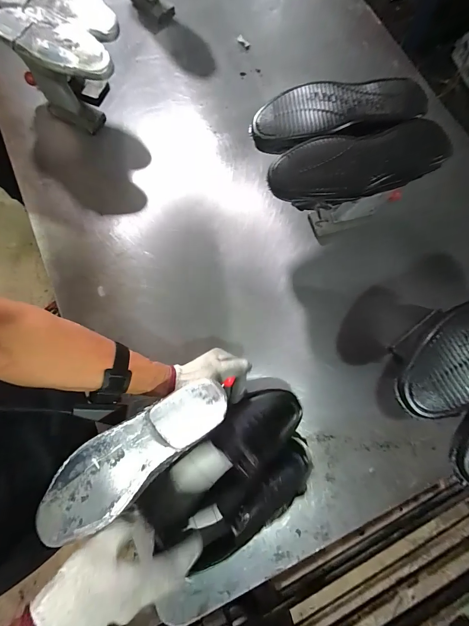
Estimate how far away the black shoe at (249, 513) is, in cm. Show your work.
Edge pixels: (191, 569), (310, 473)
Physical size across the line of sight ≈ 23.5 cm
Apparent size = √((310 - 191)² + (569 - 473)²) = 153 px
Focal length ≈ 290 px
Distance from the camera = focal length · physical size / apparent size = 290 · 23.5 / 153 = 44.5 cm
